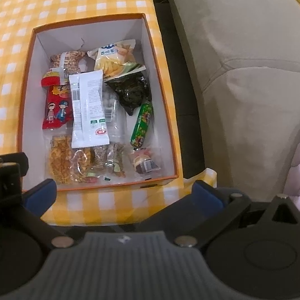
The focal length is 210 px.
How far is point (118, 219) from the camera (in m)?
0.342
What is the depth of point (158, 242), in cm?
5.5
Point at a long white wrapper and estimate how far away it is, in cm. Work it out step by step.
Position in the image: (89, 108)
Edges: (72, 111), (103, 107)
Apparent size = √((103 − 72)² + (111 − 107)²) = 31 px
Real size ≈ 5.5 cm
Depth = focal length × real size ÷ apparent size = 210 × 5.5 ÷ 31 = 37.3 cm
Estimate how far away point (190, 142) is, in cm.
81.4
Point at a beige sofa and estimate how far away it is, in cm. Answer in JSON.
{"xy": [240, 32], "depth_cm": 50.2}
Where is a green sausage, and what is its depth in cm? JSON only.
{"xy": [142, 125], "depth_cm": 36.8}
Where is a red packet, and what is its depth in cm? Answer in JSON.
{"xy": [56, 108], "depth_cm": 37.8}
